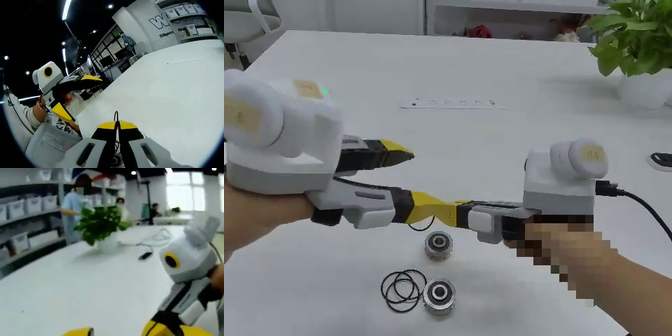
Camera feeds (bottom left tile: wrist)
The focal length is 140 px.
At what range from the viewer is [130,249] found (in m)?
0.90

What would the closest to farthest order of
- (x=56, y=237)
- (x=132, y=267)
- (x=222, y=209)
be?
1. (x=132, y=267)
2. (x=56, y=237)
3. (x=222, y=209)

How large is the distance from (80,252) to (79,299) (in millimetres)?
623

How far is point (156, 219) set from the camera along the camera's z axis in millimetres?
3180

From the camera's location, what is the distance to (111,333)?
0.28m

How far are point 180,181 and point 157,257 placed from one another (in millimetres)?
4942

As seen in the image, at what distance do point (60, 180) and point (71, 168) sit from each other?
518 millimetres

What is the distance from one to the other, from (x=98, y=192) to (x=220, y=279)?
12.625 feet

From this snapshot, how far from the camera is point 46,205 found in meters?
2.04

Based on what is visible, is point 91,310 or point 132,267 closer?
point 91,310

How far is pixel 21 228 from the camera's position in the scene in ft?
7.21

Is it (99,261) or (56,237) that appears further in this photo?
(56,237)

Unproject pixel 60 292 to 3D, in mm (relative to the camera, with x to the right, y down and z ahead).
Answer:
(-205, 152, 495)

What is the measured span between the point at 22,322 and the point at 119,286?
374mm

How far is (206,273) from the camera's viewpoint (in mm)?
158

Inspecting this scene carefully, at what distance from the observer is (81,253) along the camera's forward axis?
0.98 meters

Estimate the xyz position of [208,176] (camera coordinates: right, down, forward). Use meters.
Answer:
(3.330, -2.901, 3.514)

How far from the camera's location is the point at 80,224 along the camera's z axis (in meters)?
0.83

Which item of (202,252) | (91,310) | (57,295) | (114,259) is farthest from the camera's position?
(114,259)

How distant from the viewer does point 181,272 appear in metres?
0.18

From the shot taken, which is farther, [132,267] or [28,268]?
[28,268]

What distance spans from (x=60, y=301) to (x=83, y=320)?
0.14 meters

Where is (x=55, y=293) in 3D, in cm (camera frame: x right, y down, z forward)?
(-22.5, 15.6, 48.9)
